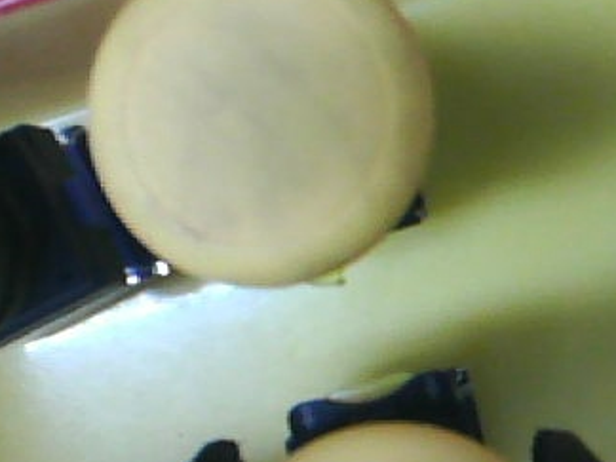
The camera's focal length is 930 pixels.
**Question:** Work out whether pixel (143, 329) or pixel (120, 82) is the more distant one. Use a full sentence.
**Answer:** Of pixel (143, 329) and pixel (120, 82), the camera is farther from pixel (143, 329).

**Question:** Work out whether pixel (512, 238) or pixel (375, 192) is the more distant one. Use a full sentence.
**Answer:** Of pixel (512, 238) and pixel (375, 192), the camera is farther from pixel (512, 238).

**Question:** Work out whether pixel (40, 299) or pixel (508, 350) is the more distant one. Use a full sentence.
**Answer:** Of pixel (40, 299) and pixel (508, 350), the camera is farther from pixel (508, 350).

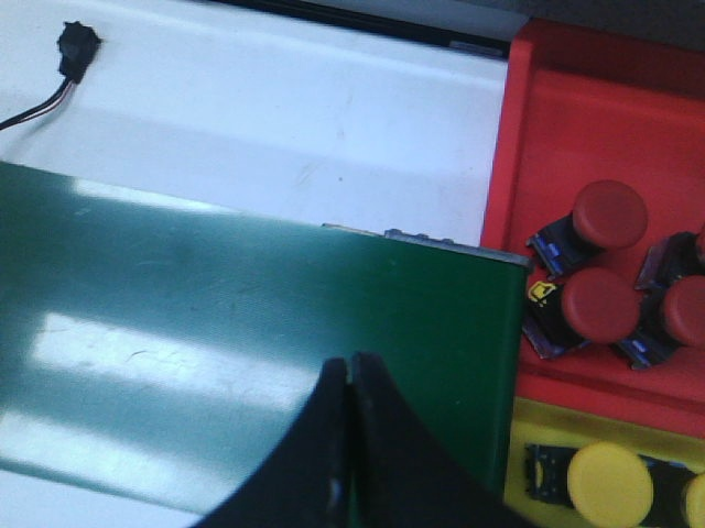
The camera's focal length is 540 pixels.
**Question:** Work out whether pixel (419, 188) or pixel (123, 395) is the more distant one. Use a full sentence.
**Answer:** Of pixel (419, 188) and pixel (123, 395), the camera is farther from pixel (419, 188).

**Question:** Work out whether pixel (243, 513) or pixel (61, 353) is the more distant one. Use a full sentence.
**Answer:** Of pixel (243, 513) and pixel (61, 353), the camera is farther from pixel (61, 353).

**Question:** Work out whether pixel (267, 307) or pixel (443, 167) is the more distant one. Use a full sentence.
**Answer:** Of pixel (267, 307) and pixel (443, 167), the camera is farther from pixel (443, 167).

